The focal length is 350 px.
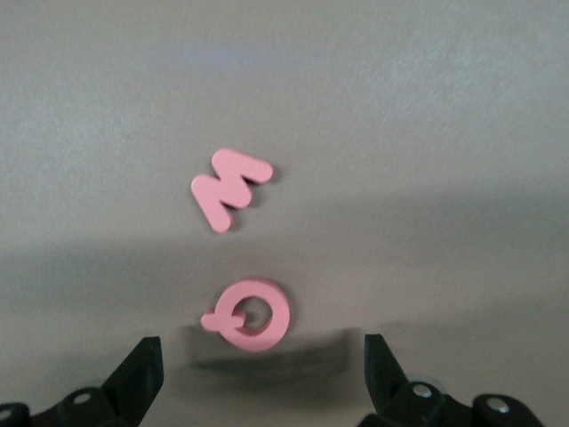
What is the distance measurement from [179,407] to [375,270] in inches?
4.59

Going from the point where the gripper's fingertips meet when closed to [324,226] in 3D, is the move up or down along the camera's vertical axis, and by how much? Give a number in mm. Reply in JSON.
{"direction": "up", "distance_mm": 55}

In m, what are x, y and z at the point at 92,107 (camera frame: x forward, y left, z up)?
(0.150, 0.085, 0.048)

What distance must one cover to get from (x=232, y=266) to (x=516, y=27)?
6.34 inches

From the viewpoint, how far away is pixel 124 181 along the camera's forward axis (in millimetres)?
154

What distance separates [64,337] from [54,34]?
5.43 inches

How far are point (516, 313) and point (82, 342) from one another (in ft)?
0.676

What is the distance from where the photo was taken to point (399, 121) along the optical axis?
150mm

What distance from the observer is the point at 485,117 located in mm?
149

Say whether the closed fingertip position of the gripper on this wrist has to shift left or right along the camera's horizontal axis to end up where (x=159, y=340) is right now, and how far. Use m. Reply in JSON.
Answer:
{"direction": "left", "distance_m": 0.043}

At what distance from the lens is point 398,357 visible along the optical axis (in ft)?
0.534

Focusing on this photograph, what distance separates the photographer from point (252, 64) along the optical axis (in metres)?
0.147

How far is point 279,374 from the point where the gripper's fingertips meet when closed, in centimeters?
1.8

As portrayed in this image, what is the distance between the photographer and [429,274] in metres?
0.158

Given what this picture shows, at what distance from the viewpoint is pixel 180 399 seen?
167 millimetres

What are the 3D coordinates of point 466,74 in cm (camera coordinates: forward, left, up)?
(14.7, -7.8, 6.1)

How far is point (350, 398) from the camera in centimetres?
16.5

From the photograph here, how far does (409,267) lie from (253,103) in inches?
3.99

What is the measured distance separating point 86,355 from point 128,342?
2.2cm

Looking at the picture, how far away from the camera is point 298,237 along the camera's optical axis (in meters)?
0.157

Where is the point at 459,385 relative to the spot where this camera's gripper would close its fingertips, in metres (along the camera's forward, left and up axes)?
(0.000, -0.094, -0.022)

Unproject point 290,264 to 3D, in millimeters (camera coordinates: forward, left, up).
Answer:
(158, -2, -23)
